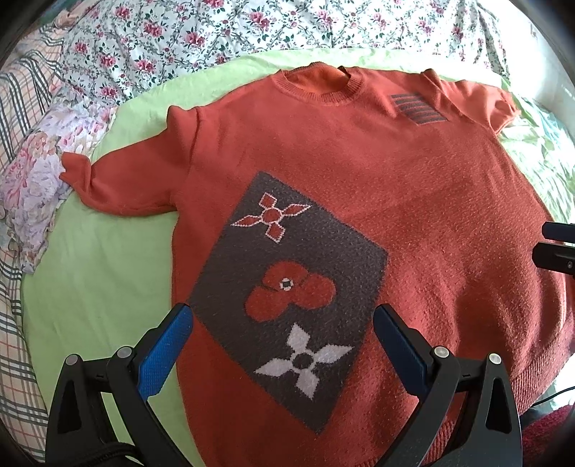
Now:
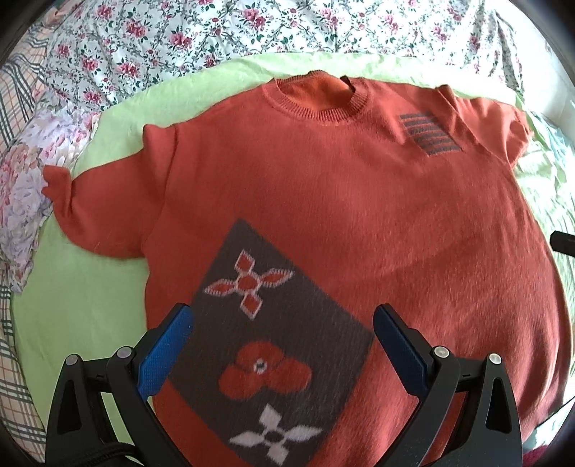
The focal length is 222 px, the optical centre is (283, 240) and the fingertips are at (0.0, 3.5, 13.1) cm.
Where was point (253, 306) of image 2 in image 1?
[277, 232]
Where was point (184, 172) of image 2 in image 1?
[208, 143]
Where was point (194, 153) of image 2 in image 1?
[215, 129]
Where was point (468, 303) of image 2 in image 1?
[467, 229]
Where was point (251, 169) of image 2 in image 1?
[267, 139]
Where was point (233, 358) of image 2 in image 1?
[259, 279]
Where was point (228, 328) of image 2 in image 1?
[254, 253]
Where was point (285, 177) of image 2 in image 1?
[298, 142]
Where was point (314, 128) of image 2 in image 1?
[318, 108]
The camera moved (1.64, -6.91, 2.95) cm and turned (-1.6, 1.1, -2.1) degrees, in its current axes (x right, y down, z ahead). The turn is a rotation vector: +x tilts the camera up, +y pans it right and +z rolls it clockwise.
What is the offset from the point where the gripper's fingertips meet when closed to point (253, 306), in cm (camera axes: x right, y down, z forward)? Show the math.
Same point in image 1: (277, 232)
Lens distortion: small
With the camera's turn undone = (277, 232) rotated by (1.6, -1.1, 2.1) degrees = (273, 225)
Shift in y = 225 - 306 = -81 px
Pixels from centre = 225 - 240 = -15 px
Depth = (focal length × move down - pixels from centre × move ahead) / shift = (222 × (-6.91) - (-15) × 2.95) / (-81) = (-1534.02 - (-44.25)) / (-81) = -1489.77 / (-81) = 18.4 cm
Right of the camera ≈ -2.6 cm
Down from the camera ≈ 5.6 cm
Offset = (right, down, depth) - fingertips = (-2.6, 5.6, 18.4) - (0.0, 3.5, 13.1) = (-2.6, 2.1, 5.3) cm
Between the fingers? no
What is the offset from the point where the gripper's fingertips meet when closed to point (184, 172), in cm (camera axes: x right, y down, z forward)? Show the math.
Same point in image 1: (208, 143)
Lens distortion: too large to triangulate
Estimated depth ≈ 25.3 cm
Right of the camera ≈ -12.6 cm
Down from the camera ≈ -8.7 cm
Offset = (right, down, depth) - fingertips = (-12.6, -8.7, 25.3) - (0.0, 3.5, 13.1) = (-12.6, -12.2, 12.2) cm
Between the fingers? no
